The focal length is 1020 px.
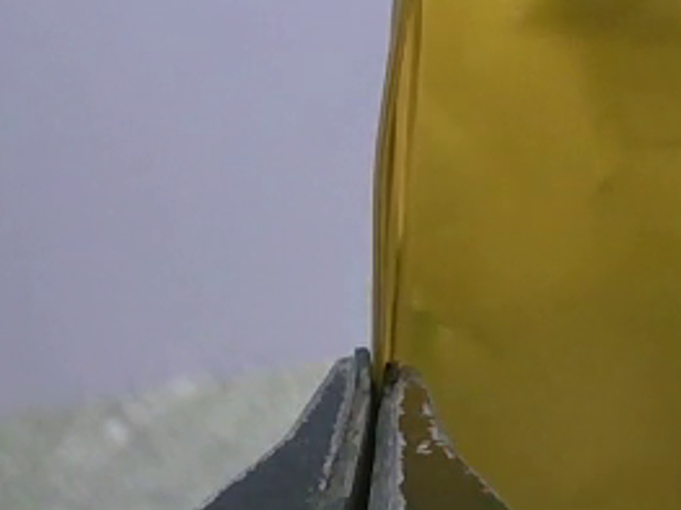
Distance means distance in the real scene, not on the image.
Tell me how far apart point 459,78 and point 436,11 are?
11 millimetres

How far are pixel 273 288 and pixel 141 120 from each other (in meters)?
0.158

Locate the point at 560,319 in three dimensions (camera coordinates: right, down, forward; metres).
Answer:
(0.036, 0.011, 0.165)

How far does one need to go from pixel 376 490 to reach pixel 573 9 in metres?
0.090

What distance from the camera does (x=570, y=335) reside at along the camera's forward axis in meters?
0.167

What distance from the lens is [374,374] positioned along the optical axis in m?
0.138

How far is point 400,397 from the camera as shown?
127 millimetres

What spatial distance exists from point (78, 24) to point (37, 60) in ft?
0.118

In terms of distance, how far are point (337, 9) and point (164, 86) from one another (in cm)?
12.0

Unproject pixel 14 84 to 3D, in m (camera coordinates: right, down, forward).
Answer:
(-0.200, -0.105, 0.643)

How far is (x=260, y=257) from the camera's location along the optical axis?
72.9cm

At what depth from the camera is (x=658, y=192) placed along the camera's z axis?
166 mm

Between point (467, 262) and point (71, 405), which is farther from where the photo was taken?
point (71, 405)

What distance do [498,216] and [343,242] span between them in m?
0.569

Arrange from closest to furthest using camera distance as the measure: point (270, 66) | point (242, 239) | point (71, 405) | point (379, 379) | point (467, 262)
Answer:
point (379, 379) < point (467, 262) < point (270, 66) < point (242, 239) < point (71, 405)

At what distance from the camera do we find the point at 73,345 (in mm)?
760

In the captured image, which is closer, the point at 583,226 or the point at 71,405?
the point at 583,226

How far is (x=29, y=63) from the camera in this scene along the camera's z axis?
63.6 centimetres

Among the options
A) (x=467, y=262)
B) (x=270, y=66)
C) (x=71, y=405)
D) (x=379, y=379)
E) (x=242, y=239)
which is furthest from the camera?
(x=71, y=405)

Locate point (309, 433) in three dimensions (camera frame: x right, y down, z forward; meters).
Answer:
(-0.003, 0.020, 0.113)

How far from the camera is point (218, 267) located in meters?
0.731

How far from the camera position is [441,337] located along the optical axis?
15.7 cm
